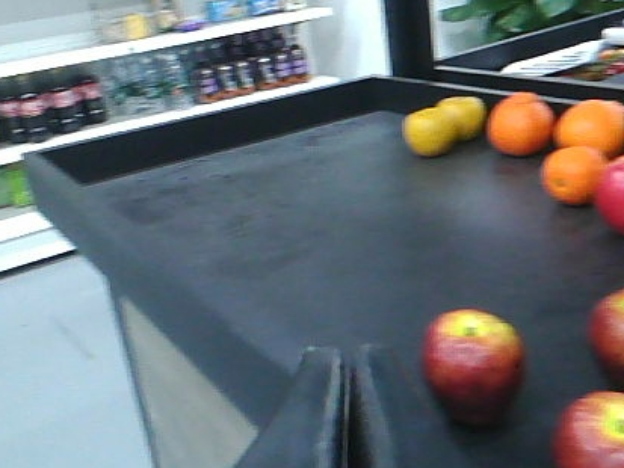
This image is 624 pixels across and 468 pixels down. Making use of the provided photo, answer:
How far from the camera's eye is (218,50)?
3266 mm

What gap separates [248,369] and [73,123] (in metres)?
2.599

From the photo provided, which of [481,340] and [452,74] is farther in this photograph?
[452,74]

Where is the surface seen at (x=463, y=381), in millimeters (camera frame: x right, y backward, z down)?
(106, -527, 104)

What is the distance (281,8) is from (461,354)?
119.77 inches

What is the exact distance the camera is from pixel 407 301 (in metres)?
0.761

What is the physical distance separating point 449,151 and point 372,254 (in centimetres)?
41.4

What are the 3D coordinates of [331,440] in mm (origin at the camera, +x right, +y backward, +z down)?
(2, -90, 25)

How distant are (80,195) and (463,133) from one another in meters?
0.614

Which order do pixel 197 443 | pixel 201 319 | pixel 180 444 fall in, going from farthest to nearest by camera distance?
pixel 180 444
pixel 197 443
pixel 201 319

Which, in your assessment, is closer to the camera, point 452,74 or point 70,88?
point 452,74

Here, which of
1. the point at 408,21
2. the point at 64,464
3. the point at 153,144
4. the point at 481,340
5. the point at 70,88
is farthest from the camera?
the point at 70,88

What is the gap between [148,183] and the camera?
4.136 feet

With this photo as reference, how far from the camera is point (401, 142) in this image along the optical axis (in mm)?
1319

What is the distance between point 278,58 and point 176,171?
2.063 metres

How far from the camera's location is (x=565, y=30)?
5.992 ft

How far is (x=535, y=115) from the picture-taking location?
1123 millimetres

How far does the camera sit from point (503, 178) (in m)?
1.070

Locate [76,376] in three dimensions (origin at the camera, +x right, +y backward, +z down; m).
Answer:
(-0.638, -2.079, 0.387)

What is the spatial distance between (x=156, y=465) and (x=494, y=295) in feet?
3.041

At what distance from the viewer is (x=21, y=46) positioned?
304.1 centimetres

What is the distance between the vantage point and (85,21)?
314.1 centimetres

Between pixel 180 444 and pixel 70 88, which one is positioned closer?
pixel 180 444
